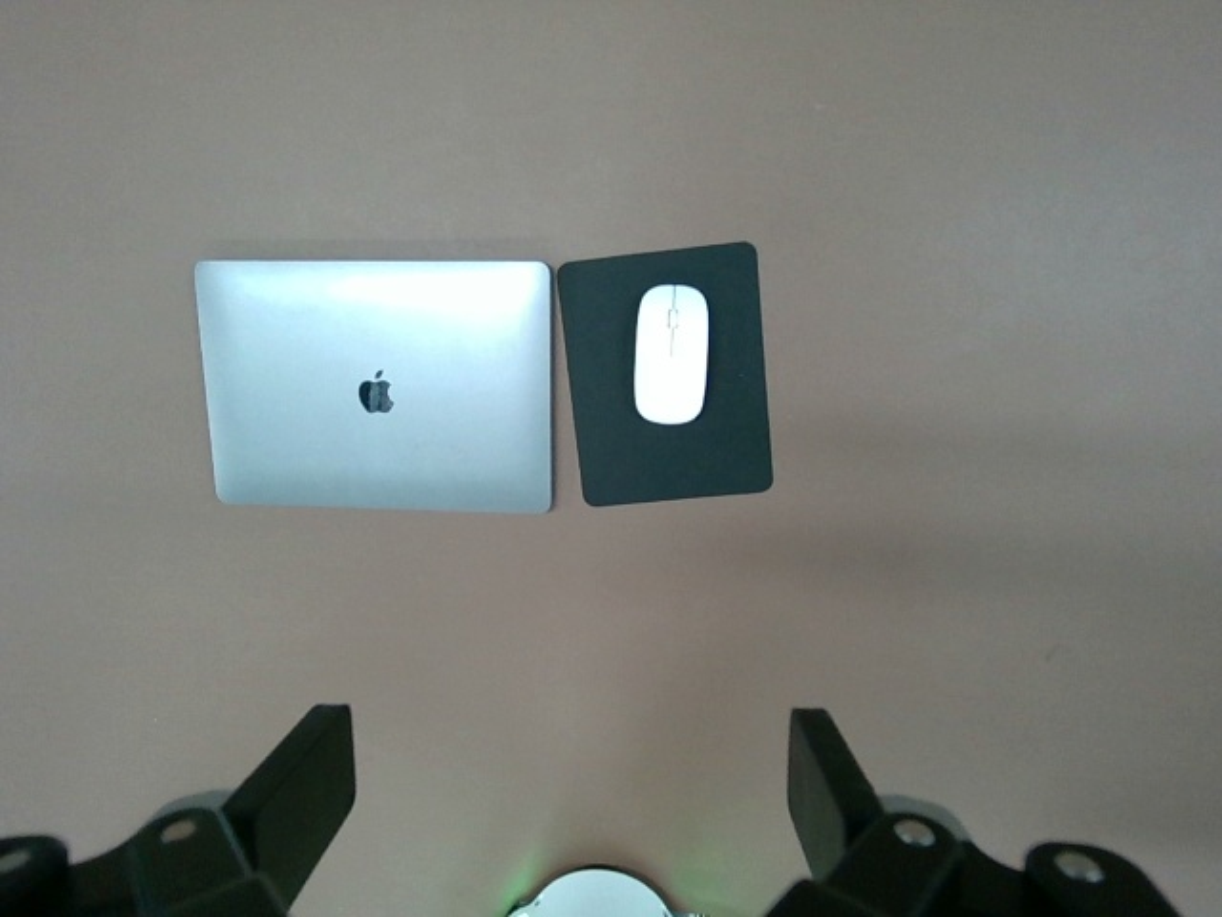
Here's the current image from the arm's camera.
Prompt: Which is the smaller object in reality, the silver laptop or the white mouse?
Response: white mouse

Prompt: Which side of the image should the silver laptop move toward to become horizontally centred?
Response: right

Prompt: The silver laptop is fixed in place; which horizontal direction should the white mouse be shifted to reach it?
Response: left

